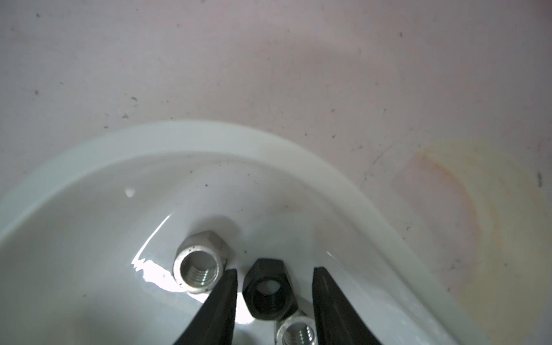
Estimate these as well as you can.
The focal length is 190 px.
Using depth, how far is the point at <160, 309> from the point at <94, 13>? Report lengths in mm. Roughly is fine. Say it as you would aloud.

one hundred forty millimetres

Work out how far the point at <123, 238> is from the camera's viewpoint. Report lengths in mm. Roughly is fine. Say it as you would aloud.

ninety-seven millimetres

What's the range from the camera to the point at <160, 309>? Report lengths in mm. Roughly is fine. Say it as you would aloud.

one hundred two millimetres

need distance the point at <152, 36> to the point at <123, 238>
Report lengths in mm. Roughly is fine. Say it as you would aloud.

ninety-four millimetres

